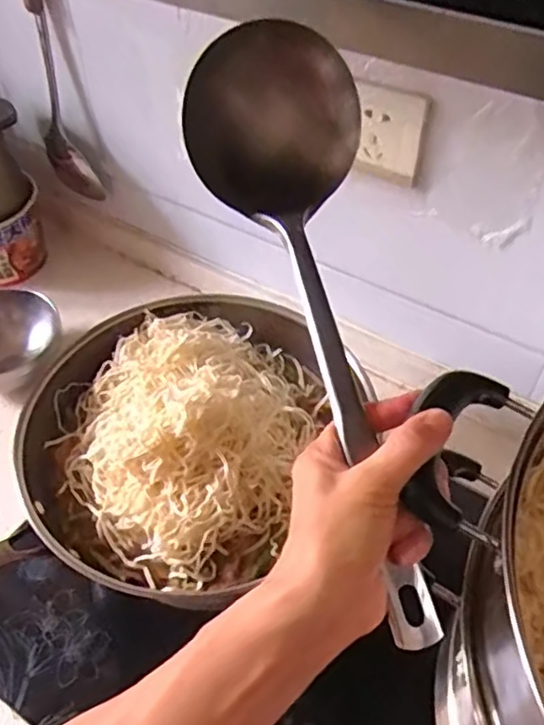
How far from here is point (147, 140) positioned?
85.8 cm

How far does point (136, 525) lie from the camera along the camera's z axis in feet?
1.684

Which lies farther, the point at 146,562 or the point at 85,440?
the point at 85,440

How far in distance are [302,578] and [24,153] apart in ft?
2.484

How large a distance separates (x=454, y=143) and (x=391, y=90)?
0.234 feet

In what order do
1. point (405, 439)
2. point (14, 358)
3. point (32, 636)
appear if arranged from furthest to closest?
1. point (14, 358)
2. point (32, 636)
3. point (405, 439)

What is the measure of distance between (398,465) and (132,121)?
686 mm

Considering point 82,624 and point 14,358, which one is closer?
point 82,624

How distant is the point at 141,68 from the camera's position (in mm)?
789

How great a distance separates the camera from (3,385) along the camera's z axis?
721mm

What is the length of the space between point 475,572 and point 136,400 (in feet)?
1.067

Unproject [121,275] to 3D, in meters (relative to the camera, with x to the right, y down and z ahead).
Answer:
(-0.223, -0.127, 0.949)

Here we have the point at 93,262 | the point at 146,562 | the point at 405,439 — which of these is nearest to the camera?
the point at 405,439

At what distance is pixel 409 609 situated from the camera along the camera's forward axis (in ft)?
1.022

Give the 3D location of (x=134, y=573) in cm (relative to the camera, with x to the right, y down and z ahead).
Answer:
(-11.1, 17.0, 50.8)

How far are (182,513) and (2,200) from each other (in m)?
0.537

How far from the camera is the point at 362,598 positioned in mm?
299

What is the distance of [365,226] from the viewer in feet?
2.211

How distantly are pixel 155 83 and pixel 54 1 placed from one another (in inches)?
5.98

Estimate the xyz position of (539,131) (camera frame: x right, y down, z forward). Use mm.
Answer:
(211, -182, 525)

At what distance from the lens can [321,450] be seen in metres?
0.342

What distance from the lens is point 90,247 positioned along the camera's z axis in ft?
3.167

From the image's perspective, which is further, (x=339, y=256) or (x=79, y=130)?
(x=79, y=130)
